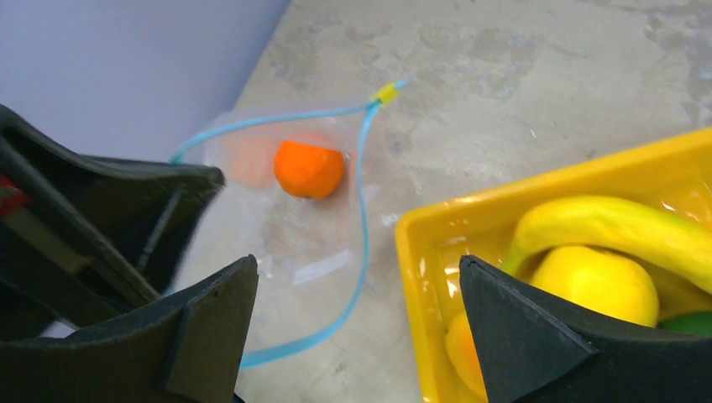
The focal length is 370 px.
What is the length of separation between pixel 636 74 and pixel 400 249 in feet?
0.858

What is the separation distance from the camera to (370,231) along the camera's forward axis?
39.0cm

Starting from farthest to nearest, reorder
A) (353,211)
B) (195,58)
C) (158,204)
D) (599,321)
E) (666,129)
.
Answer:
(195,58), (353,211), (666,129), (158,204), (599,321)

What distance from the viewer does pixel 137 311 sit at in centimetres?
9.1

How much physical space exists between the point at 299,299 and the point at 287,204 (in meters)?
0.118

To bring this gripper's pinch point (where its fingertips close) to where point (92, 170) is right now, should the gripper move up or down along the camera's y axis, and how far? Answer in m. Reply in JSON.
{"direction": "up", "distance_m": 0.039}

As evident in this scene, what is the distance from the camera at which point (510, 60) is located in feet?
1.238

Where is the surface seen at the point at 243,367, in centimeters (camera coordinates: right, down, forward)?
(-13.3, 18.0, 40.7)

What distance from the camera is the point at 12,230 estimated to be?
9.6 centimetres

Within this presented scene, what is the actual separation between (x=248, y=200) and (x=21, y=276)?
1.274ft

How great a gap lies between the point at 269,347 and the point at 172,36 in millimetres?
421

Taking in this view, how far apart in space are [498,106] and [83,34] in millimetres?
468

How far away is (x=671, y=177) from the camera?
264mm

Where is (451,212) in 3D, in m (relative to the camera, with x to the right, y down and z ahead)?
(0.071, 0.005, 0.295)

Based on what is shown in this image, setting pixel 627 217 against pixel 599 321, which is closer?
pixel 599 321

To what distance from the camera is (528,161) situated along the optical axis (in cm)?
33.9

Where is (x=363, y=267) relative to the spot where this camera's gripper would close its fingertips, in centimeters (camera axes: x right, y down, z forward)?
(0.2, 3.7, 23.2)

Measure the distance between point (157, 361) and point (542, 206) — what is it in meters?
0.257

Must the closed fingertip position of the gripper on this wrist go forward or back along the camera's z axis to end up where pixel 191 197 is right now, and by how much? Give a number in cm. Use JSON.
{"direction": "forward", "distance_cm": 3.9}

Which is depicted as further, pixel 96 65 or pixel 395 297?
pixel 96 65

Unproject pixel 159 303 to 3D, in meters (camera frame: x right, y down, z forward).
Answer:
(-0.055, 0.026, 0.097)

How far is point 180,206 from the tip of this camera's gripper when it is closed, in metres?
0.099

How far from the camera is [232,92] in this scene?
22.57 inches

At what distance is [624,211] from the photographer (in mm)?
231

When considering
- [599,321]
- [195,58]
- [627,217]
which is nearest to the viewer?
[599,321]

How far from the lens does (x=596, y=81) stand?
0.333m

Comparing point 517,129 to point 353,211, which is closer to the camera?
point 517,129
